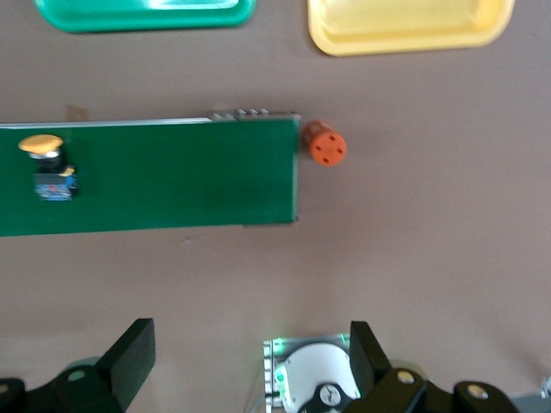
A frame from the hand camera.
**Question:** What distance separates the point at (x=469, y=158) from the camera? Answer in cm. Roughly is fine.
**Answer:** The point at (x=469, y=158) sits about 55 cm away.

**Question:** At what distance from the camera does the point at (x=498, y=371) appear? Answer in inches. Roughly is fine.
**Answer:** 32 in, roughly.

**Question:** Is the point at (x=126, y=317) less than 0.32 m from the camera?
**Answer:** no

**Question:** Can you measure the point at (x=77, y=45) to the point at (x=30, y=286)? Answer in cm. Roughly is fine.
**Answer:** Just about 42 cm.

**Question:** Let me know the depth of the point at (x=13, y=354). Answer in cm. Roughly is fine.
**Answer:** It's about 65 cm away.

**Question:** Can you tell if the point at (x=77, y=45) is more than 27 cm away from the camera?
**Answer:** yes

